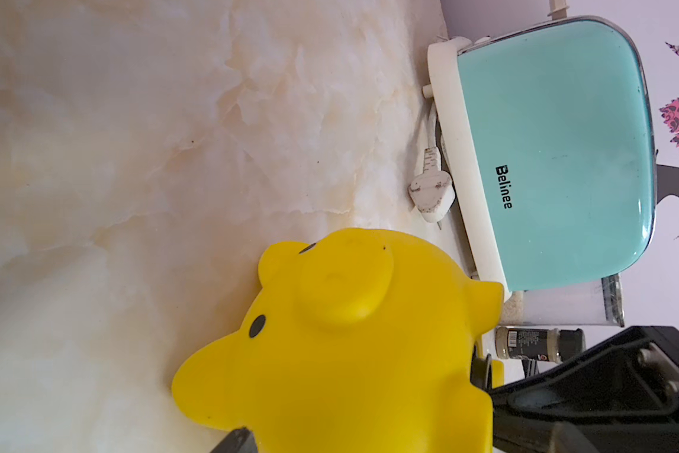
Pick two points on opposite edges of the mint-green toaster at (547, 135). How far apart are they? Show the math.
Actual span ~ 25.4 cm
Edges: (527, 29), (575, 283)
Span in the image = sqrt((575 - 527)**2 + (283 - 29)**2) = 258 px
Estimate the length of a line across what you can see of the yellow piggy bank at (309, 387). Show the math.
Actual span ~ 11.3 cm
Edges: (173, 380), (488, 397)
Span in the image = sqrt((488 - 173)**2 + (397 - 380)**2) = 315 px
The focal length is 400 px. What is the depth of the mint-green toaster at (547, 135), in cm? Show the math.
Depth = focal length * actual span / span in the image = 400 * 25.4 / 258 = 39.4 cm
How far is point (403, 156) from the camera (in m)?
0.34
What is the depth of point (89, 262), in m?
0.13
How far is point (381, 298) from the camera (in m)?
0.13
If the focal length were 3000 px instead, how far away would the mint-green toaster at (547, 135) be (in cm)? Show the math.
Depth = focal length * actual span / span in the image = 3000 * 25.4 / 258 = 295.3 cm
